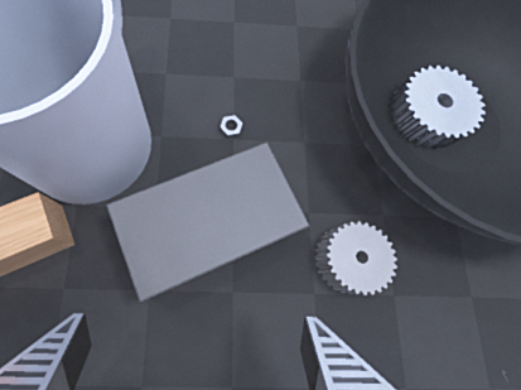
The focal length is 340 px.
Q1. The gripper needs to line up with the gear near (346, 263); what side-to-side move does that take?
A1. right: 0.078 m

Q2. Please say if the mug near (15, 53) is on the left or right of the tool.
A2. left

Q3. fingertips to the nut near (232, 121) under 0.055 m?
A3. no

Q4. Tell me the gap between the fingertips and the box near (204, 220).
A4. 0.052 m

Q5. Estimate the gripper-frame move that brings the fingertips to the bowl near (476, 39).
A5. right: 0.192 m, up: 0.099 m and forward: 0.168 m

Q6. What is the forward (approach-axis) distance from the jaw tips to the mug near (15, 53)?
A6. 0.087 m

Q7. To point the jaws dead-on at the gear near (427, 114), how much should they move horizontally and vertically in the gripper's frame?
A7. right: 0.138 m and up: 0.059 m

